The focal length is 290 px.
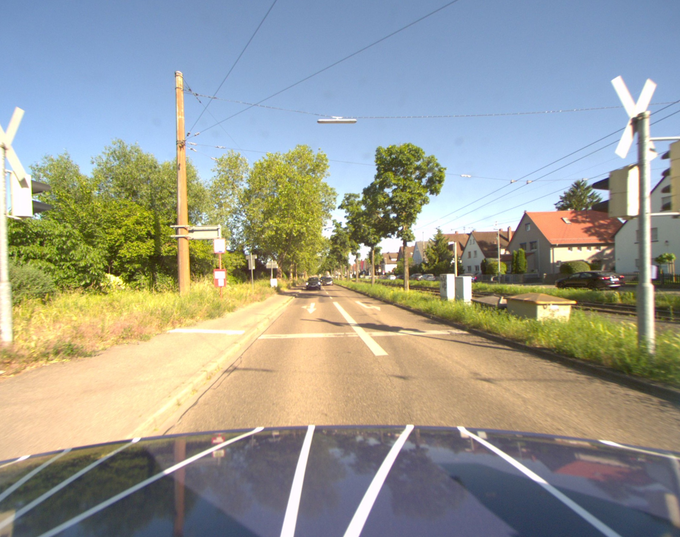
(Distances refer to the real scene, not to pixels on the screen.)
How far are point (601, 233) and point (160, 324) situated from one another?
51.8 metres

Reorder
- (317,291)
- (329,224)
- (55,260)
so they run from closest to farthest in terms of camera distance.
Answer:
(55,260) < (317,291) < (329,224)

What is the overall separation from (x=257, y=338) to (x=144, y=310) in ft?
10.8

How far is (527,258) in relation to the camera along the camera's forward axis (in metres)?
42.0

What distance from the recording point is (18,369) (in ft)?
12.6

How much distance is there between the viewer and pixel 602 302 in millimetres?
14622

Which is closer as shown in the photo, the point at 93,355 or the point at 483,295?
the point at 93,355

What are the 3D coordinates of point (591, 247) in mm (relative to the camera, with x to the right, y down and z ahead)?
(31756, -2497, 40854)

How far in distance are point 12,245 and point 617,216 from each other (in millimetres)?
21606

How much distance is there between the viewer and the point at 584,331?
7.30 m

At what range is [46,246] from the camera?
1287 cm

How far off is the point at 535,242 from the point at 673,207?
144 ft

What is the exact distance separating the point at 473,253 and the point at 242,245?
43984mm

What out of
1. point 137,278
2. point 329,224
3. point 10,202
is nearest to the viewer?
point 10,202

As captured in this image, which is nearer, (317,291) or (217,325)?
(217,325)

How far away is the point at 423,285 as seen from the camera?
36.7 m

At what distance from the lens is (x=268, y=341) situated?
7627 millimetres

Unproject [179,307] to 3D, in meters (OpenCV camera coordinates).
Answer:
(-4.99, 1.23, 8.51)

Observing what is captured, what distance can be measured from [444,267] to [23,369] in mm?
62494

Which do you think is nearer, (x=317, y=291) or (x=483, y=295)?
(x=483, y=295)

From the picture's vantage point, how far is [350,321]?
11.2 m

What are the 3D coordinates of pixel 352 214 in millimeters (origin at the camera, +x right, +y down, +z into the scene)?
(1313, -6912, 38153)

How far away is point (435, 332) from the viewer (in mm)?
8937
